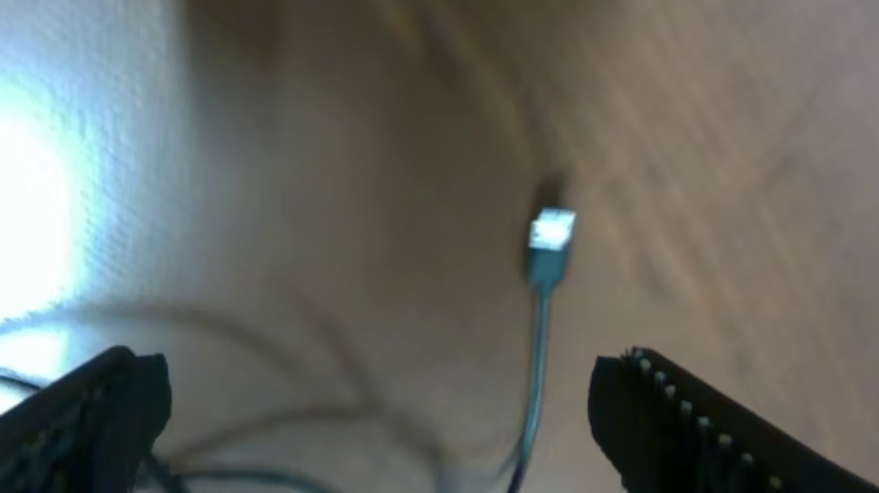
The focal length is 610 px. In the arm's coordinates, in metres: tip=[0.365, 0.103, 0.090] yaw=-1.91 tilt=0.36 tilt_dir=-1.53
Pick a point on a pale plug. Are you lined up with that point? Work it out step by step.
Pale plug: pixel (551, 234)
Where the gripper would land: (272, 180)
Error right in the picture ≈ 0.100 m
Error up in the picture ≈ -0.031 m
Picture right, in the arm's axes = (cos(yaw), sin(yaw)) = (cos(-1.91), sin(-1.91)) = (-0.333, -0.943)
Picture up, in the arm's axes = (-sin(yaw), cos(yaw)) = (0.943, -0.333)
Move = error right × picture right + error up × picture up = 0.100 × (-0.333, -0.943) + (-0.031) × (0.943, -0.333) = (-0.063, -0.084) m
Target = tip + move = (0.365, 0.103) + (-0.063, -0.084) = (0.302, 0.019) m
Distance to move = √((-0.063)² + (-0.084)²) = 0.105 m
Lined up (within 0.02 m)? 0.105 ≥ 0.02, so no
